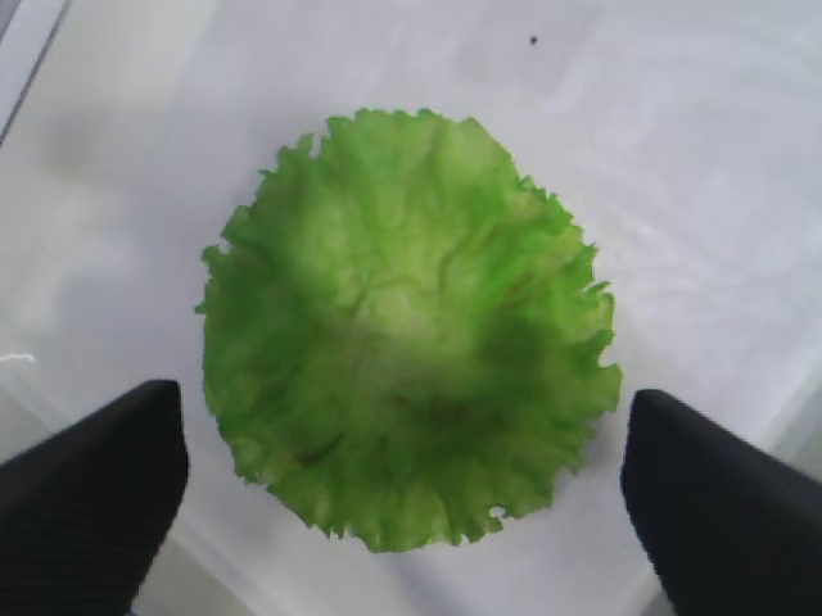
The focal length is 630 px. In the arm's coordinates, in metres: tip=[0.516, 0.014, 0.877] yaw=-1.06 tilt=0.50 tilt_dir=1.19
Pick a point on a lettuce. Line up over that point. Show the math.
Lettuce: at (407, 324)
Spot straight below the gripper: (464, 386)
Error right in the picture ~ -0.016 m
Error up in the picture ~ 0.016 m
Picture right, in the arm's axes = (cos(yaw), sin(yaw)) = (cos(-1.06), sin(-1.06)) = (0.489, -0.872)
Picture up, in the arm's axes = (-sin(yaw), cos(yaw)) = (0.872, 0.489)
Move = error right * picture right + error up * picture up = -0.016 * (0.489, -0.872) + 0.016 * (0.872, 0.489) = (0.006, 0.022) m
Goal = tip + move = (0.516, 0.014) + (0.006, 0.022) = (0.522, 0.036) m
Distance to move = sqrt(0.006**2 + 0.022**2) = 0.023 m
Lined up already (within 0.02 m)? 0.023 >= 0.02, so no
